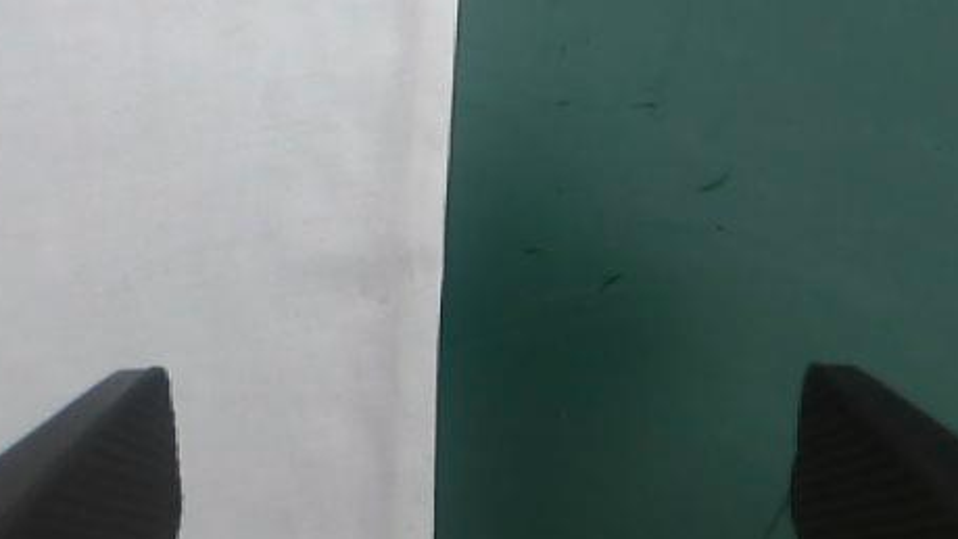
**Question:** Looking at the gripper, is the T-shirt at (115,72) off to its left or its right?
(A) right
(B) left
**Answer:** B

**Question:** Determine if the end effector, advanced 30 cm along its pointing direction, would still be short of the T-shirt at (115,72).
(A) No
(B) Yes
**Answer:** A

